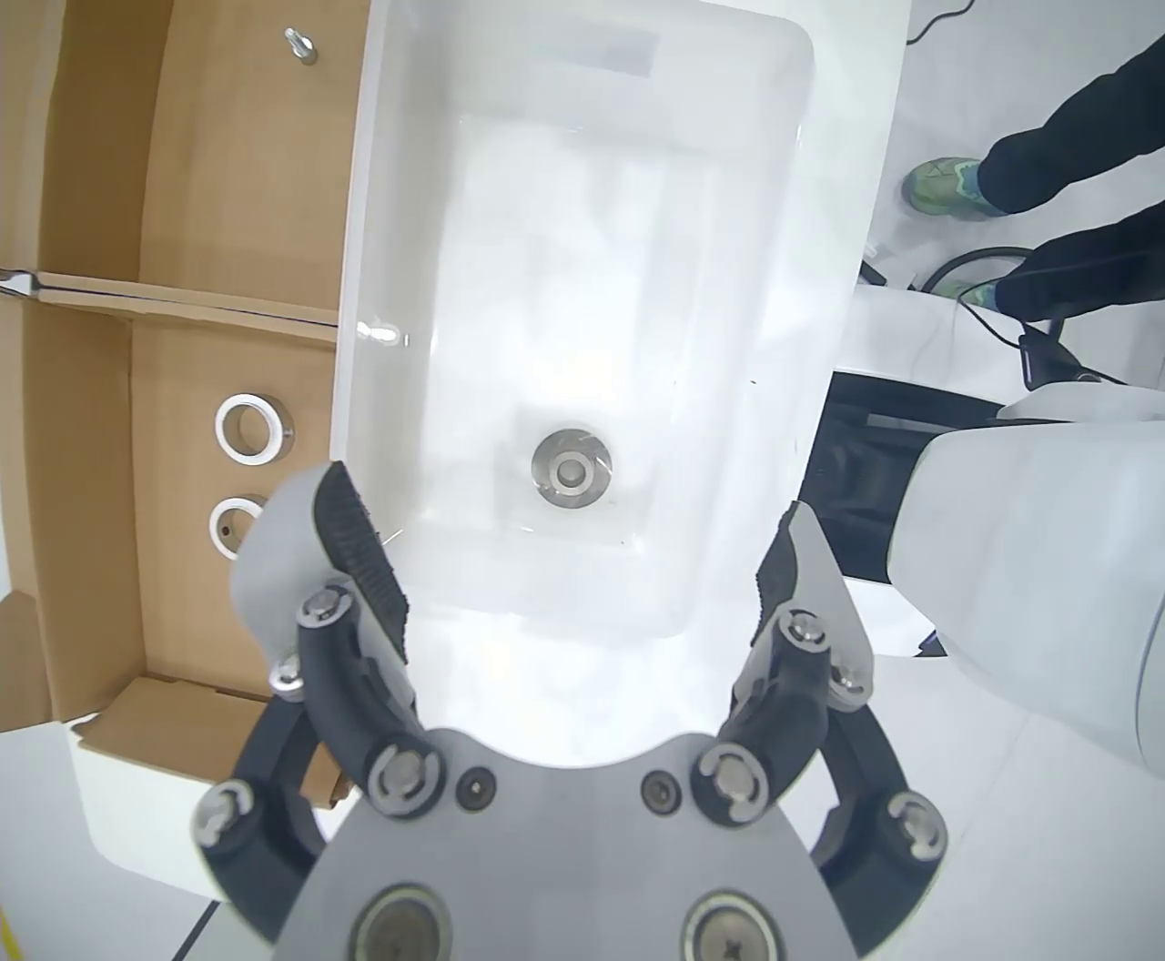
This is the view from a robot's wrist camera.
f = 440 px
Question: Give your best guess for how wide the hub is.
A. 5.5 cm B. 3.3 cm
Answer: A

Question: How far is the tray from where the picture was taken?
A. 31.4 cm B. 48.9 cm C. 20.1 cm
Answer: C

Question: Find the depth of the hub.
A. 59.8 cm B. 29.3 cm C. 121.8 cm
Answer: B

